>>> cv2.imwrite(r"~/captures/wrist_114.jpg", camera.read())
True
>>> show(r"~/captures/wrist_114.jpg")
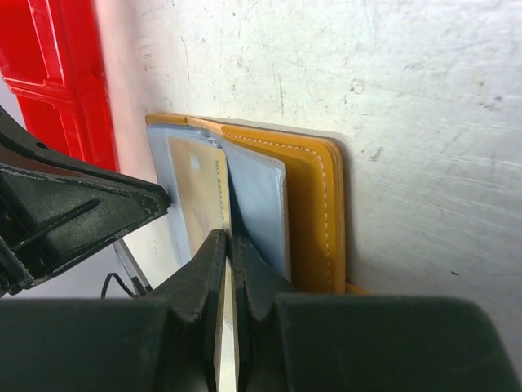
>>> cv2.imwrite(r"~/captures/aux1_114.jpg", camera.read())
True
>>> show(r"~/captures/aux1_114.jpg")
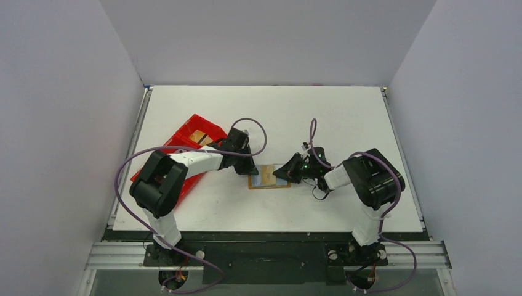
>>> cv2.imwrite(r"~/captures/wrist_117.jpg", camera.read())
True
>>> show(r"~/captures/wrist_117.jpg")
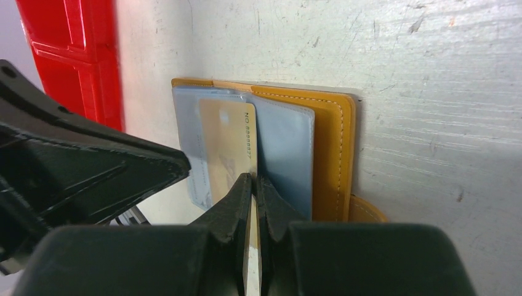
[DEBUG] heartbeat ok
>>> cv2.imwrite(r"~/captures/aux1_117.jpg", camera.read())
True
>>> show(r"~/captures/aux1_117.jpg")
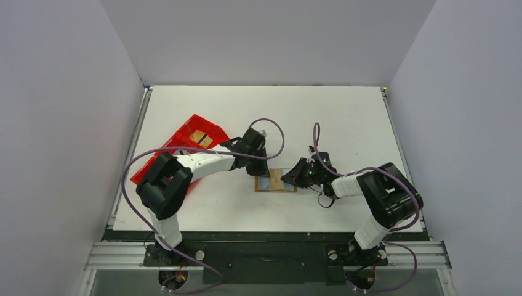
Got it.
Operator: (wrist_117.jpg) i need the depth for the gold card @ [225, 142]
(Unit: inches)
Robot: 6.3
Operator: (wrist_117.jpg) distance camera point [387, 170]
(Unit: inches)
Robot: 3.8
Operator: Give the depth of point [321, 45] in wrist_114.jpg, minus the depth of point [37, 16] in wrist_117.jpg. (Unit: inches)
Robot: -9.6
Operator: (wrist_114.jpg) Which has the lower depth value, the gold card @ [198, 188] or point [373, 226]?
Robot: point [373, 226]
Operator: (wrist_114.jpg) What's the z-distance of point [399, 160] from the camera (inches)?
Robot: 3.0
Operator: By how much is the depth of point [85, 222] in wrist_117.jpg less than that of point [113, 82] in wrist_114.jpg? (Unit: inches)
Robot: 5.2
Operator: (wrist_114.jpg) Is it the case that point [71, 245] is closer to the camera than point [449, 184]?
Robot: No.
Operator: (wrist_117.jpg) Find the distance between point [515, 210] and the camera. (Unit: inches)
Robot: 2.8
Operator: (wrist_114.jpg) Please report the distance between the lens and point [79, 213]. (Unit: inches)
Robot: 7.1
